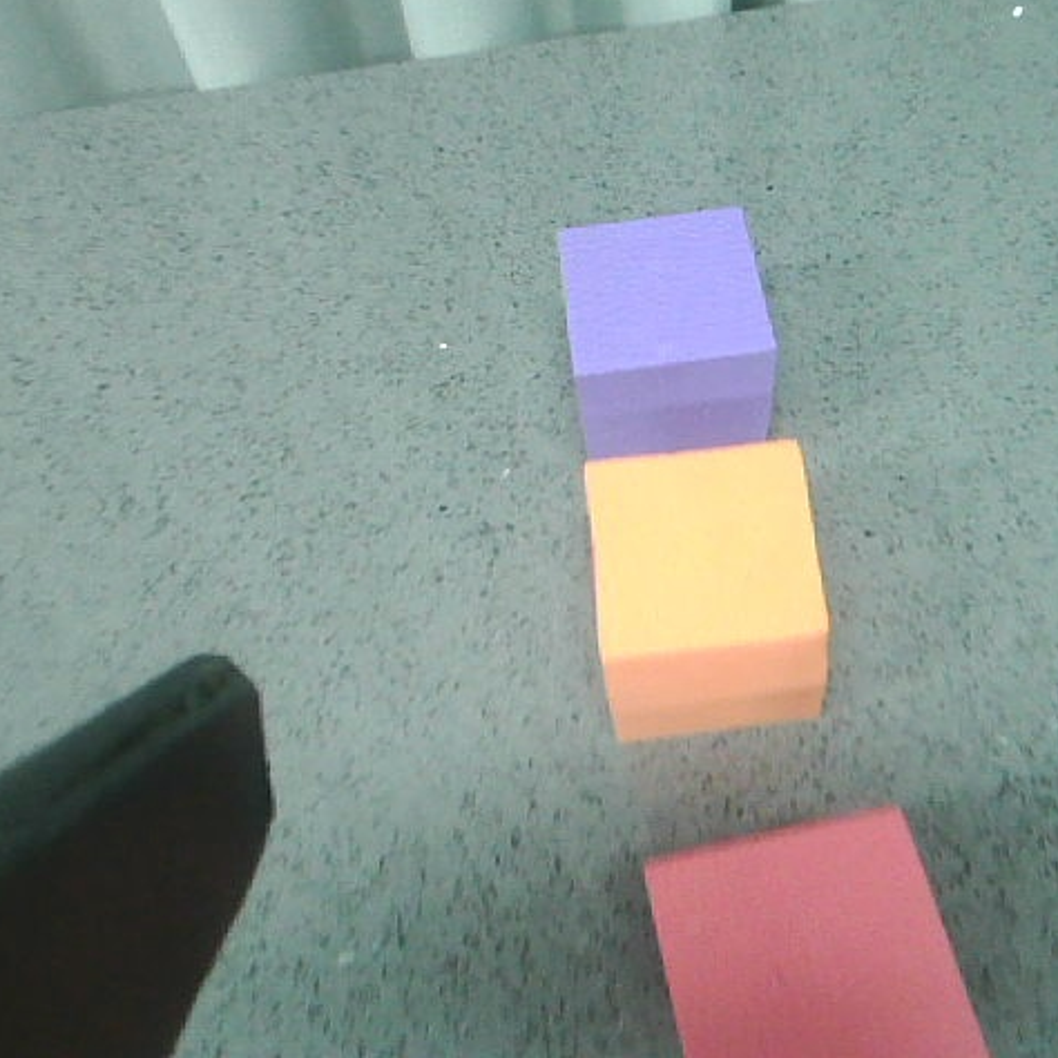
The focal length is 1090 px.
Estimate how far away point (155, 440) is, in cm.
38.5
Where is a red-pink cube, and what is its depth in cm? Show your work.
Location: (804, 945)
Edges: (671, 986), (942, 931)
Apparent span = sqrt((942 - 671)**2 + (986 - 931)**2) = 277 px
Actual span ~ 5.8 cm
Depth = focal length * actual span / apparent span = 1090 * 5.8 / 277 = 22.8 cm
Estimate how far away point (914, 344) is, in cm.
39.5
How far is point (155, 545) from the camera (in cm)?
36.2
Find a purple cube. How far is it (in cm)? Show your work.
Location: (670, 331)
Edges: (572, 346), (769, 320)
Apparent span = sqrt((769 - 572)**2 + (346 - 320)**2) = 199 px
Actual span ~ 5.9 cm
Depth = focal length * actual span / apparent span = 1090 * 5.9 / 199 = 32.3 cm
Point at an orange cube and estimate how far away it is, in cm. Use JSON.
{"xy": [710, 601], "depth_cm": 27.5}
